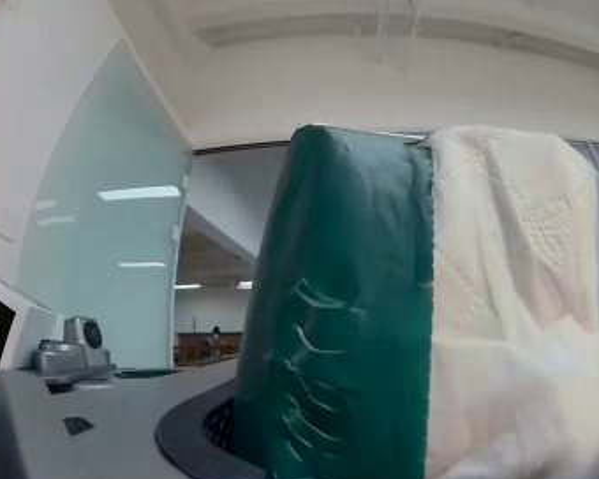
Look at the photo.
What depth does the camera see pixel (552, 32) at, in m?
Pixel (552, 32) is at a depth of 1.13 m.

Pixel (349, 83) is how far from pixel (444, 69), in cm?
The actual distance between pixel (444, 69) and pixel (349, 83) is close to 78 cm.

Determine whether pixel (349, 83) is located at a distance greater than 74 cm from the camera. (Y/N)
Y

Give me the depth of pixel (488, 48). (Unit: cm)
The camera is separated from pixel (488, 48) by 161 cm.

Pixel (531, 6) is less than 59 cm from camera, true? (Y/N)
N

